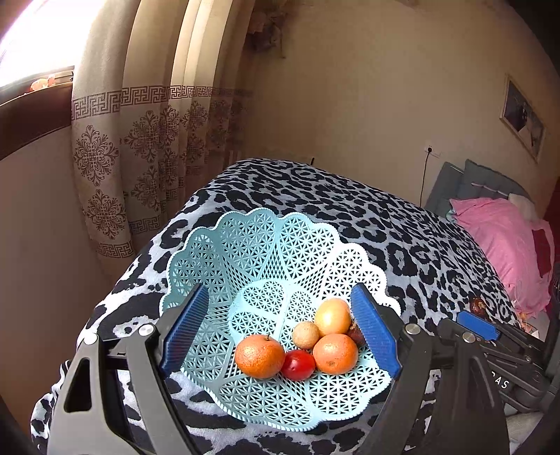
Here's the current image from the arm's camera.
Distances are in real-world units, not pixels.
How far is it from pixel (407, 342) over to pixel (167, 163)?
about 82.4 centimeters

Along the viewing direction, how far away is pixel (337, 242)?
about 24.9 centimeters

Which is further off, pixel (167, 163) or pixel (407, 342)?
pixel (167, 163)

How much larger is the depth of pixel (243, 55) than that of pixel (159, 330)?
about 101.2 centimeters

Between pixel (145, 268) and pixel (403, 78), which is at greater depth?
pixel (403, 78)

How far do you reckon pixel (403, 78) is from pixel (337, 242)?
about 175.3 centimeters

